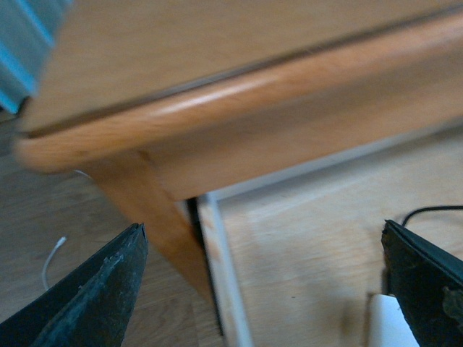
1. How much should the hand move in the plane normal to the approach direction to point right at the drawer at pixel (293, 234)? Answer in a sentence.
The sideways and vertical offset from the gripper's axis to the drawer at pixel (293, 234) is 5.9 cm to the right and 14.2 cm down.
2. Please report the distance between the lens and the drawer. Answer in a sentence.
The scene depth at the drawer is 31.4 cm.
